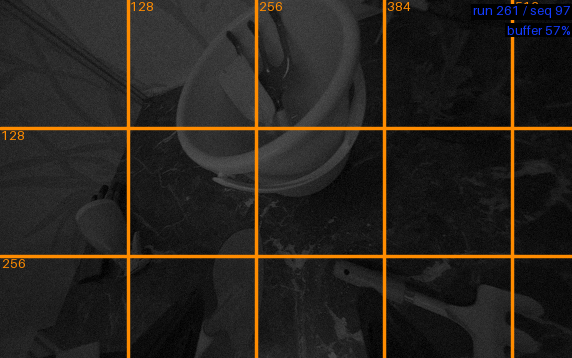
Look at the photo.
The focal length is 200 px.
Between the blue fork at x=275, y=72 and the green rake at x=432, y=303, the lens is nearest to the green rake.
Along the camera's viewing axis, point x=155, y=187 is 53.2 centimeters out.
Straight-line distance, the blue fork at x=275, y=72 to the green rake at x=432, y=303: 32.4 centimeters.
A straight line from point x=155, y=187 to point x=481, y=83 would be 63.1 centimeters long.
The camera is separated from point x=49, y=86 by 57.5 centimeters.
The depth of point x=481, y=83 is 19.1 centimeters.
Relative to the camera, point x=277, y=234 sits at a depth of 33.9 centimeters.
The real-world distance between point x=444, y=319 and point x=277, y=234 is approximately 22.7 centimeters.
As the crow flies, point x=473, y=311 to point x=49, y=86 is 100.8 centimeters.
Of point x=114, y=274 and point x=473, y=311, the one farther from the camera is point x=114, y=274.
